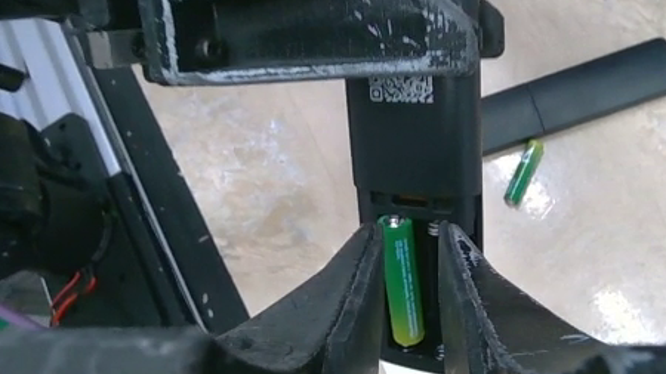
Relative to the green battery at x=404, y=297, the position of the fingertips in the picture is higher.
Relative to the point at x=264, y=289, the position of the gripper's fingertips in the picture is higher.
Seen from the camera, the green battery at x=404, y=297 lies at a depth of 17 centimetres.
